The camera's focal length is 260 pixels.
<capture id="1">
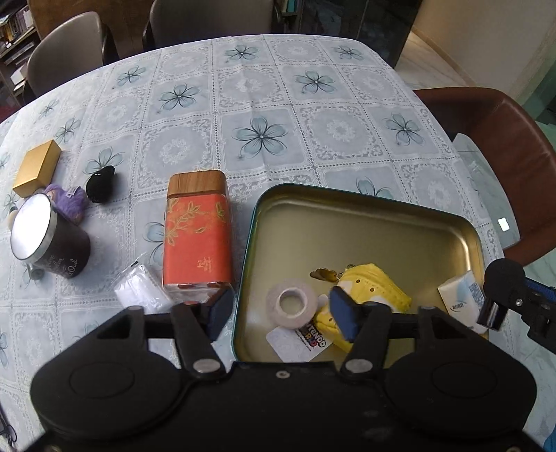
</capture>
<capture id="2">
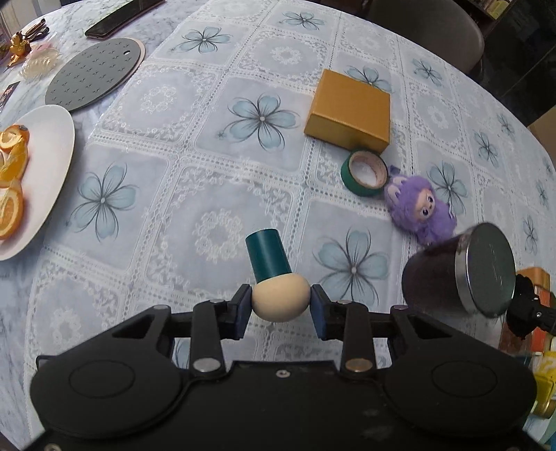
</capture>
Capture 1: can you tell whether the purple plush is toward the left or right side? Left
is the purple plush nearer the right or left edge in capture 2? Right
